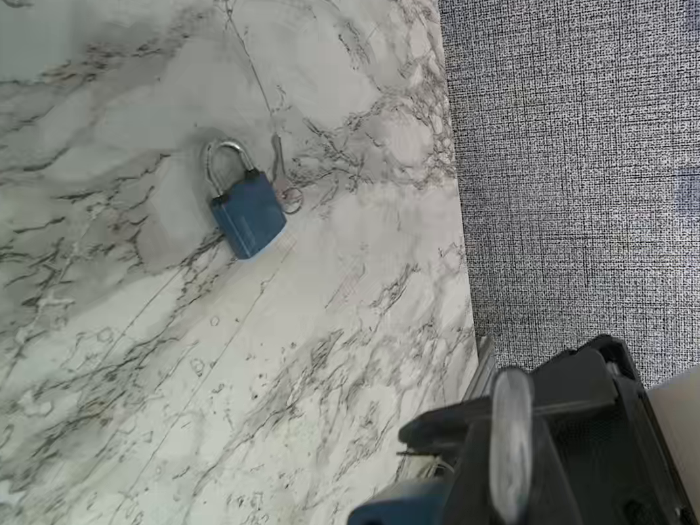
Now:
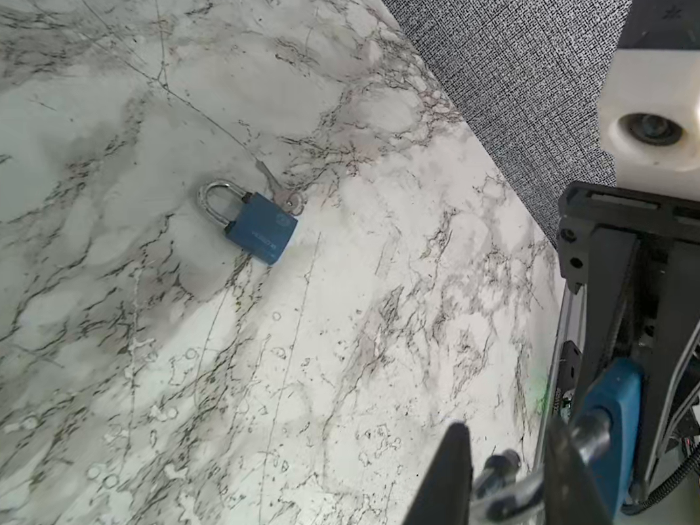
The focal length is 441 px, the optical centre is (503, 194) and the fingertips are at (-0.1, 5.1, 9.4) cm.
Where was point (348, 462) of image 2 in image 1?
out of view
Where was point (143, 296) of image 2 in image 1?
[88, 240]
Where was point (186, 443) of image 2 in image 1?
[41, 455]
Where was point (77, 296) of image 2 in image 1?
[13, 211]
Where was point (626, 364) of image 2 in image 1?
out of view
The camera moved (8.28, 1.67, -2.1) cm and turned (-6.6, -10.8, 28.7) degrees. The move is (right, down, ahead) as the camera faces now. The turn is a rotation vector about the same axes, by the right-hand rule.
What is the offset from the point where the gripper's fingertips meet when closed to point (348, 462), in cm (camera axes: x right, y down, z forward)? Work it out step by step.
In image 1: out of view, so can't triangulate
Depth ≈ 28.9 cm
Right of the camera ≈ -10.3 cm
Down from the camera ≈ 16.5 cm
Offset = (right, down, depth) - fingertips = (-10.3, 16.5, 28.9) - (-0.1, 5.1, 9.4) = (-10.2, 11.4, 19.5) cm
Would closing now pinch that exact spot? no
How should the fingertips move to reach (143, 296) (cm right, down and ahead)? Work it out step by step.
In image 1: (88, 240)
Lens distortion: small
With the camera's turn undone = (88, 240) rotated by (6.6, 10.8, -28.7) degrees = (275, 334)
Shift in x = 275 - 143 = 132 px
Pixels from centre = 275 - 503 = -228 px
Depth = (focal length · move right - pixels from centre · move ahead) / shift = (441 · 8.28 - (-228) · (-2.1)) / 132 = (3651.48 - 478.8) / 132 = 3172.68 / 132 = 24.0 cm
Right of the camera ≈ -19.7 cm
Down from the camera ≈ 5.2 cm
Offset = (right, down, depth) - fingertips = (-19.7, 5.2, 24.0) - (-0.1, 5.1, 9.4) = (-19.6, 0.1, 14.6) cm
Would closing now pinch that exact spot? no
